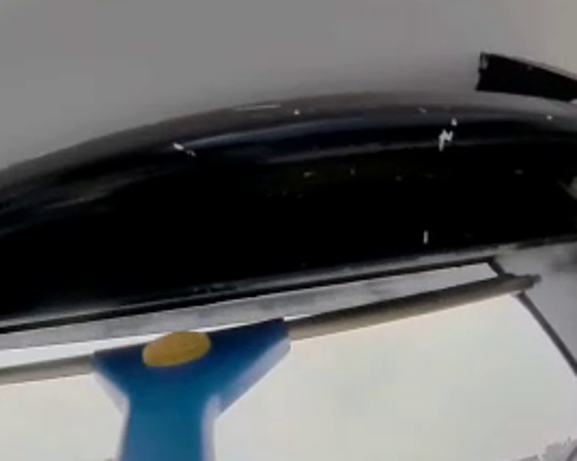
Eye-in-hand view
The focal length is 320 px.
Input: Which is closer to the camera if you compare the spot at 85,9 and the spot at 110,158?
Output: the spot at 110,158
Input: i need the depth for the spot at 388,151
Output: 0.113 m
Input: Give me the range from the camera to the spot at 169,373.
Output: 0.094 m
Input: Along the viewing direction, how far away is the spot at 395,123?
Output: 0.111 m
Input: Which is closer to where the photo was taken from, the spot at 50,20 or the spot at 106,160?
Output: the spot at 106,160
Input: What is the distance between the spot at 106,160 and the spot at 85,9, measured point to point?
Output: 0.144 m
